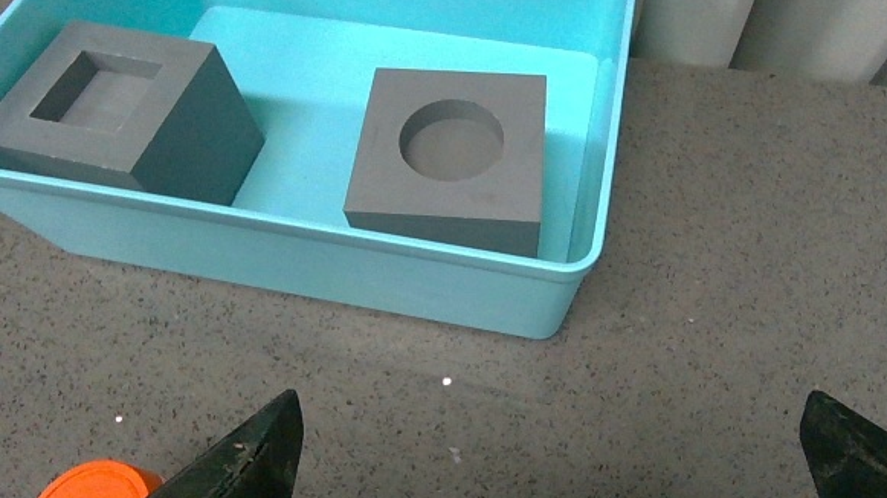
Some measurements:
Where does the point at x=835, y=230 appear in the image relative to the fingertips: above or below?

above

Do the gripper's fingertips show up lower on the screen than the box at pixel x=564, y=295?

yes

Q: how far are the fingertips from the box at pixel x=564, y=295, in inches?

6.6 inches

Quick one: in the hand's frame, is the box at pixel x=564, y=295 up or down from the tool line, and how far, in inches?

down: 2.9 inches

